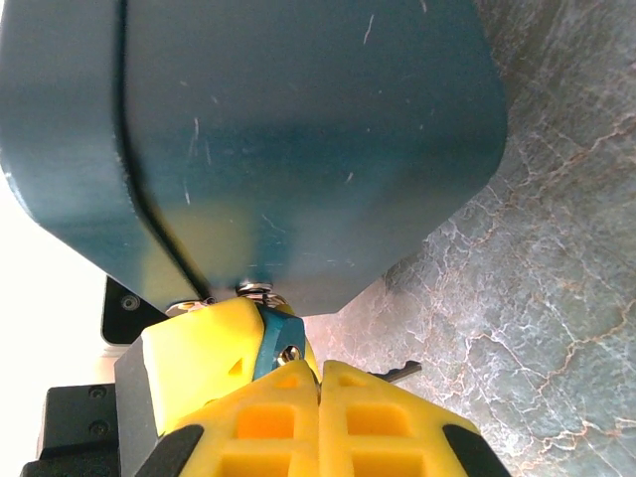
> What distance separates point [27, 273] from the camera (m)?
Point [27, 273] sits about 0.682 m away.
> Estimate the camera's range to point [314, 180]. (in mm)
That's 64 mm.
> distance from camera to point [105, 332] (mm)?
Depth: 188 mm.
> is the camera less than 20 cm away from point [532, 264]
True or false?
True.
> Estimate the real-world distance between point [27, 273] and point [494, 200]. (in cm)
About 81.0 cm, straight-line.
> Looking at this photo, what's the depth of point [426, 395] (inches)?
About 6.9 in.
